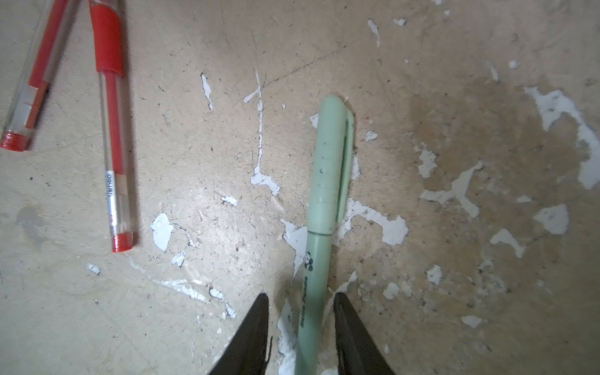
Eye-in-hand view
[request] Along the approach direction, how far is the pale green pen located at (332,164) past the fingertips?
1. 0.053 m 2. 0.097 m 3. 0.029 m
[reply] 3
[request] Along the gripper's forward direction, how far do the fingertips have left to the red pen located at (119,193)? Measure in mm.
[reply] 28 mm
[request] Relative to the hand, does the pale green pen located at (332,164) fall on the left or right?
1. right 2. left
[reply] 1
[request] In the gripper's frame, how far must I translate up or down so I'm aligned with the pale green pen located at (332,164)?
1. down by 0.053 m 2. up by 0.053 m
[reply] 2
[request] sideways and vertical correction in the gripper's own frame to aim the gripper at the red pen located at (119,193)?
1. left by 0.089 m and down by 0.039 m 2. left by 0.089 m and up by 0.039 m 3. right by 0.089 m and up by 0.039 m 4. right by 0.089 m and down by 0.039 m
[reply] 2
